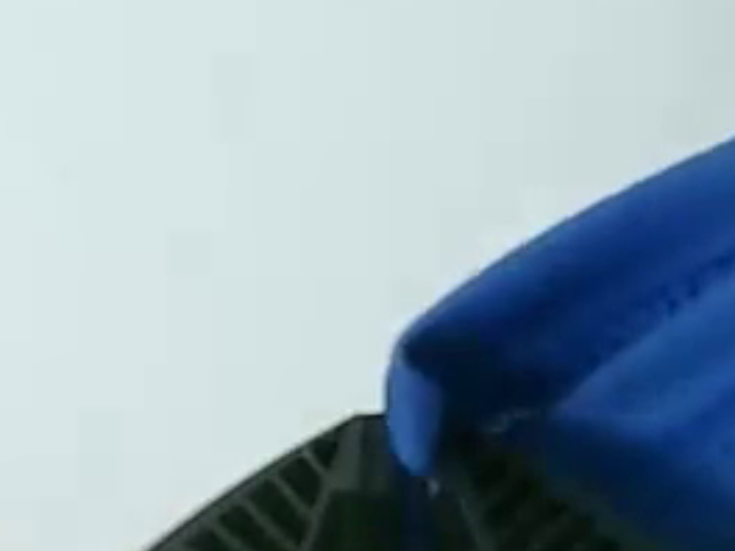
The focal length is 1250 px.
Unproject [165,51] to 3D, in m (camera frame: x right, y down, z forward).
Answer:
(-0.047, -0.052, 0.296)

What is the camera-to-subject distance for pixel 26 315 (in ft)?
1.140

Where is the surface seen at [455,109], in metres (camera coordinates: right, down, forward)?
(0.021, -0.040, 0.298)

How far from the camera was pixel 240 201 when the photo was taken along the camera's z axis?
1.047 feet

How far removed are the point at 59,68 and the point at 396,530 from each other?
207 millimetres

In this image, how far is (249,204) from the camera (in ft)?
1.046

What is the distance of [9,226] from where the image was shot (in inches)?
12.99

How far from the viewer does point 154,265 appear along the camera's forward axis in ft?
1.093

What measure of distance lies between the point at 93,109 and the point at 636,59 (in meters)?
0.130

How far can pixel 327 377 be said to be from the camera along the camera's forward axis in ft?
1.148

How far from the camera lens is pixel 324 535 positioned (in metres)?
0.114

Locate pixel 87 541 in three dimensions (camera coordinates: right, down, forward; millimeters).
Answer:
(-85, 81, 398)

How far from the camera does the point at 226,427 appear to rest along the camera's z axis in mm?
365

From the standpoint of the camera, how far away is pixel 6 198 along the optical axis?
1.067ft
